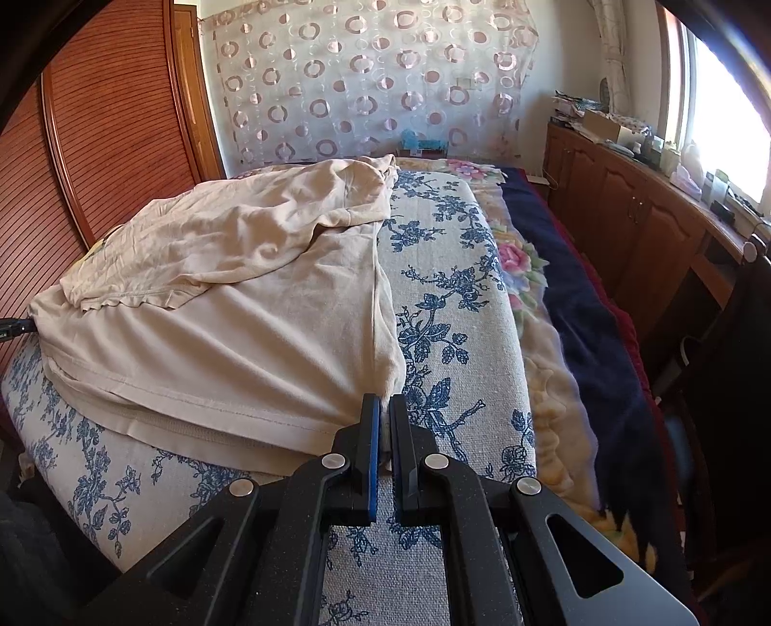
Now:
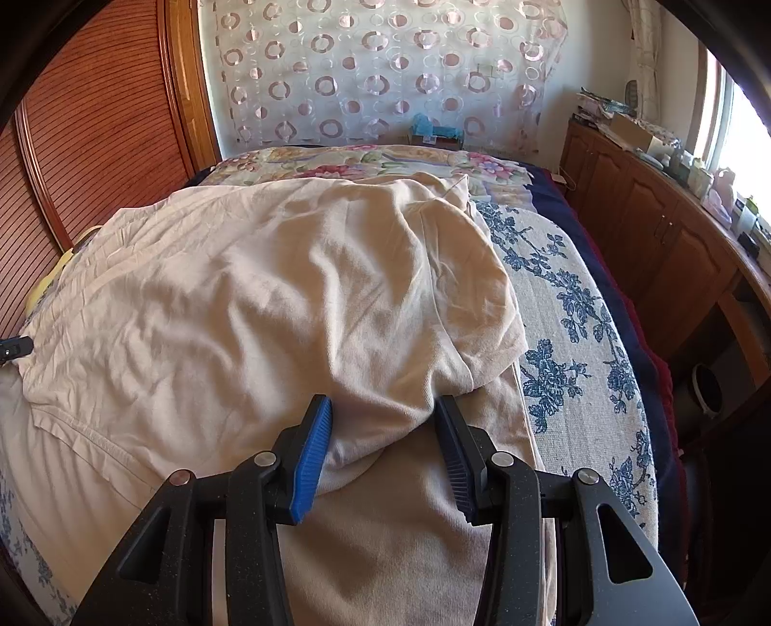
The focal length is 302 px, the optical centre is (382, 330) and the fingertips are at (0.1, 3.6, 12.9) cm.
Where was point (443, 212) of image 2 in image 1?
[358, 167]
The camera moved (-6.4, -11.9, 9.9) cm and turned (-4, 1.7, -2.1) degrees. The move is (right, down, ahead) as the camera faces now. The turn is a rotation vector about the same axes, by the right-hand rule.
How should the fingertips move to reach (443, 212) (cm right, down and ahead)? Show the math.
Match in image 1: (358, 167)
Lens distortion: noticeable, but triangulation still works here
Corrected for the turn = (358, 167) rotated by (4, -1.7, 2.1) degrees = (354, 137)
Parallax in x = 354 - 443 = -89 px
Pixels from centre = 354 - 382 = -28 px
Depth = (focal length * move right - pixels from centre * move ahead) / parallax = (302 * (-6.4) - (-28) * 9.9) / (-89) = (-1932.8 - (-277.2)) / (-89) = -1655.6 / (-89) = 18.6 cm
Right of the camera ≈ 4.0 cm
Down from the camera ≈ -7.8 cm
Offset = (right, down, depth) - fingertips = (4.0, -7.8, 18.6) - (0.1, 3.6, 12.9) = (3.9, -11.4, 5.7) cm
If I closed now, would that point be between the fingertips? no
